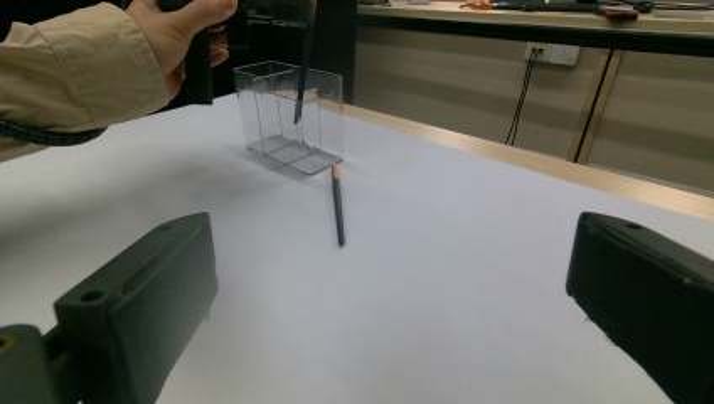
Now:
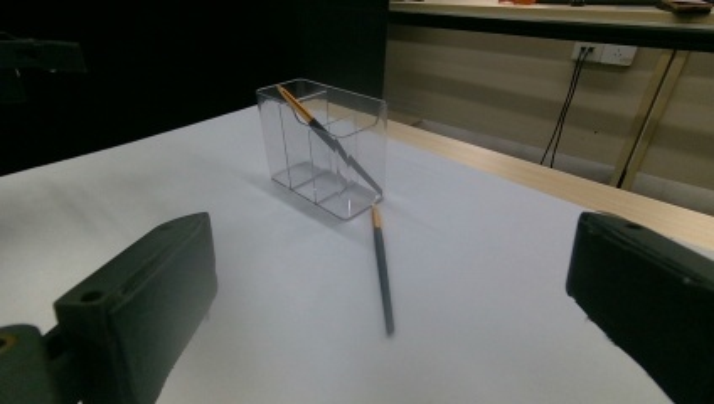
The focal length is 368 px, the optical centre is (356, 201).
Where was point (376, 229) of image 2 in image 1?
[335, 180]
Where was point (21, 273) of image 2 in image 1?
[32, 217]
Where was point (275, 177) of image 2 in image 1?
[250, 146]
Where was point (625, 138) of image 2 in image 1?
[574, 132]
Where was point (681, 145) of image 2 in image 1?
[620, 137]
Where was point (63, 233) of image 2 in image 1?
[64, 189]
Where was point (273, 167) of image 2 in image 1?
[249, 139]
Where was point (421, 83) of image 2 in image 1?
[390, 83]
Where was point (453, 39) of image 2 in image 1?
[419, 41]
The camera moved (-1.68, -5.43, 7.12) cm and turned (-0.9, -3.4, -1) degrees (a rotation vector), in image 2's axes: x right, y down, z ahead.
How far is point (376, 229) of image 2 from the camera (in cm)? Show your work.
In image 1: (335, 180)
Lens distortion: small
With the camera's turn undone = (335, 180) rotated by (0.9, 3.4, 1) degrees = (357, 174)
Parallax in y = 174 - 229 = -55 px
Pixels from centre = 174 - 201 = -27 px
Depth = (focal length * move down - pixels from centre * move ahead) / parallax = (368 * (-5.43) - (-27) * 7.12) / (-55) = (-1998.24 - (-192.24)) / (-55) = -1806 / (-55) = 32.8 cm
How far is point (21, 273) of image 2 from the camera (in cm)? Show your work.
In image 1: (32, 217)
Lens distortion: small
With the camera's turn undone = (32, 217) rotated by (0.9, 3.4, 1) degrees = (69, 205)
Parallax in y = 205 - 273 = -68 px
Pixels from centre = 205 - 201 = 4 px
Depth = (focal length * move down - pixels from centre * move ahead) / parallax = (368 * (-5.43) - 4 * 7.12) / (-68) = (-1998.24 - 28.48) / (-68) = -2026.72 / (-68) = 29.8 cm
